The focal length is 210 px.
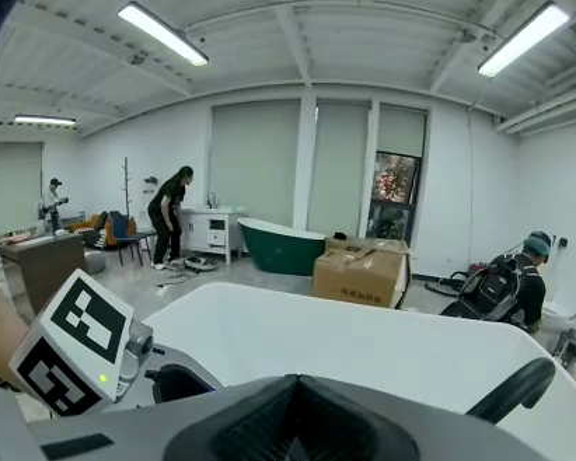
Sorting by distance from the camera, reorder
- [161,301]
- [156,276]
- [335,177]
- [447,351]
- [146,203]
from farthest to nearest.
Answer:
[146,203]
[335,177]
[156,276]
[161,301]
[447,351]

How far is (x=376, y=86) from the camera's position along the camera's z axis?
2.677 metres

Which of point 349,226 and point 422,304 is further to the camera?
point 349,226

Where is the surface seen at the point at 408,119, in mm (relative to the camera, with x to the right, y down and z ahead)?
(1752, -1731, 2844)

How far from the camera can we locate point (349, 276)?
173.4 centimetres

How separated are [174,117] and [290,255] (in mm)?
3285

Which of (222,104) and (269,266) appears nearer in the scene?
(269,266)

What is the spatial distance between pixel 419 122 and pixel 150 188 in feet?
15.430

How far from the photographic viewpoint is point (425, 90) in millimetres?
2426

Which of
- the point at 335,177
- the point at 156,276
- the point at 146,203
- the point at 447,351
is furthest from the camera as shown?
the point at 146,203

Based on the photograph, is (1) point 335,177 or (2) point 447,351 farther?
(1) point 335,177

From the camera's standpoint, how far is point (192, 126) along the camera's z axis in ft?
11.444

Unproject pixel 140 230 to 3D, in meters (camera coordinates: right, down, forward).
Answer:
(-2.941, -0.096, 3.881)

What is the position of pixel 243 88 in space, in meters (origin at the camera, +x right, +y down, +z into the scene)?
(-0.728, -2.295, 3.224)

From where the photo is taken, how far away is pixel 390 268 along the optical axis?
5.106 feet

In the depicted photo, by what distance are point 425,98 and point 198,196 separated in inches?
151.74

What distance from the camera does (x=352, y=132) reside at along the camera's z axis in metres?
3.069

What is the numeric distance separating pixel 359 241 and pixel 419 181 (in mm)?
1444

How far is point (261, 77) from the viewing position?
2942 mm

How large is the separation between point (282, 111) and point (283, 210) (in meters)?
1.576

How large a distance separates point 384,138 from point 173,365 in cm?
354.0

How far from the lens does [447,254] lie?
269.7cm

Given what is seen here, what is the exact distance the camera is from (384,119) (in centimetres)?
293.4
